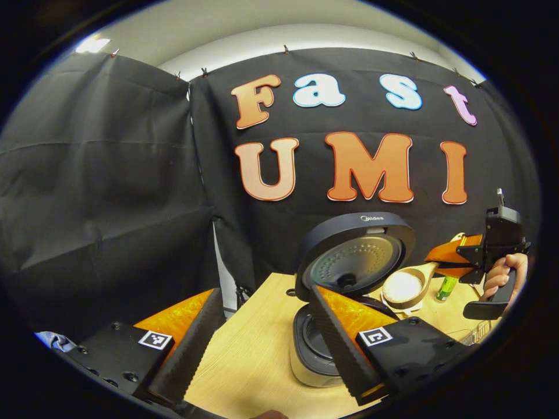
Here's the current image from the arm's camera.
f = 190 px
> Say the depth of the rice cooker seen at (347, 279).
34.8 cm
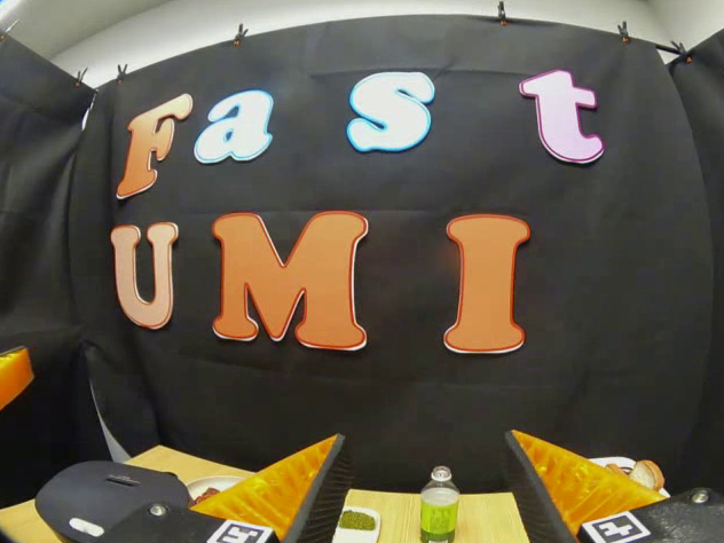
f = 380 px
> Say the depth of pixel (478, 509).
57.4 cm
